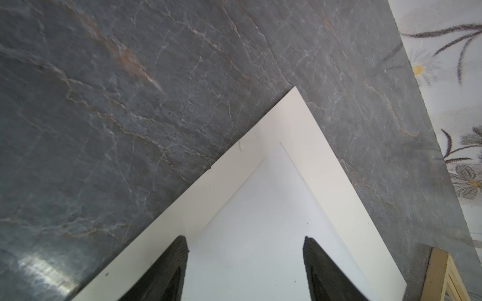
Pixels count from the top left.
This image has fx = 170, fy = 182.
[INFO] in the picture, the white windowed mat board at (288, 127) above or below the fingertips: above
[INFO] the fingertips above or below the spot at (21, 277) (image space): above
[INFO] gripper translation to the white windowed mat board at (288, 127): right 4 centimetres, up 3 centimetres, forward 9 centimetres
